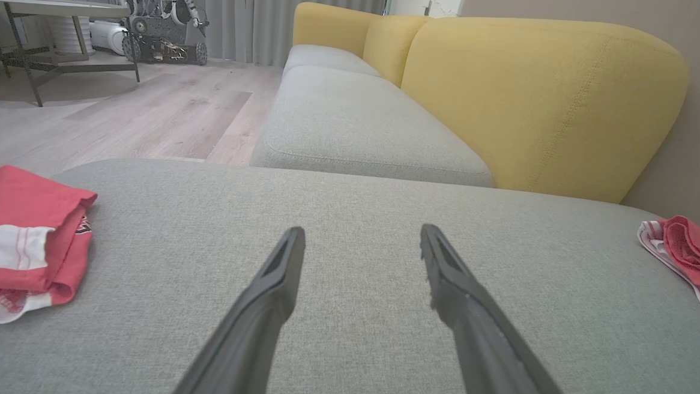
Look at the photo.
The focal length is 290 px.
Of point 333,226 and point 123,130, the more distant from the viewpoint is point 123,130.
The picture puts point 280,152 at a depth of 600 mm.
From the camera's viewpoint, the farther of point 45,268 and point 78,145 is point 78,145.
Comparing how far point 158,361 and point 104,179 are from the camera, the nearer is point 158,361.
